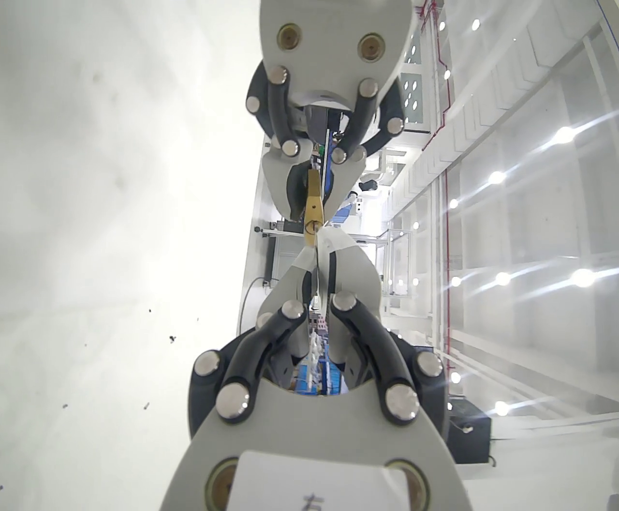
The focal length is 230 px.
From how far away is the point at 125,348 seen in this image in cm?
19.8

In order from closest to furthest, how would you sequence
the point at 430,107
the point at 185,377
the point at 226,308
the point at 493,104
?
the point at 185,377
the point at 226,308
the point at 493,104
the point at 430,107

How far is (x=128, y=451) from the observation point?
19.9cm

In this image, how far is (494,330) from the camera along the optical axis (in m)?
3.482

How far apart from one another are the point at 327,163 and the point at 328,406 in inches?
4.60

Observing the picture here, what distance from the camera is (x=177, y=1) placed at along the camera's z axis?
0.681ft

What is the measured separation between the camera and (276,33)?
0.101 metres

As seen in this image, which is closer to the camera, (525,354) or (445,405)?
(445,405)

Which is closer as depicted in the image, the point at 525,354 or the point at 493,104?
the point at 525,354

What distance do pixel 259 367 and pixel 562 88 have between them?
4526 mm

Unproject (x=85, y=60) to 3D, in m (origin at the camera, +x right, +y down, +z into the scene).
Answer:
(-0.158, -0.126, 0.135)

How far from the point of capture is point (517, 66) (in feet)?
9.685

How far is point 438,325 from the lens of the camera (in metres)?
4.595

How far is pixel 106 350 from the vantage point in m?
0.178

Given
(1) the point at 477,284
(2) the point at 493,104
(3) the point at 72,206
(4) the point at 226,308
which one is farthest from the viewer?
(1) the point at 477,284

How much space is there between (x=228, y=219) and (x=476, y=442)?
3.446 m

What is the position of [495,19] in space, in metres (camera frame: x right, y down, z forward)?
(2.902, -3.660, 3.366)

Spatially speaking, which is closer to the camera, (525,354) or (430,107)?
(525,354)

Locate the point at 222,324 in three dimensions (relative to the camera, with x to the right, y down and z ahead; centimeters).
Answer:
(-16.3, 14.0, 39.8)

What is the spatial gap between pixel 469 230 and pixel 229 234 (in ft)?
15.820

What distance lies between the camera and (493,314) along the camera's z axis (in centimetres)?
354.5

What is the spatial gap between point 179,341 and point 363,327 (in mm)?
291

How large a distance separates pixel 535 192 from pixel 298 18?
4237 millimetres
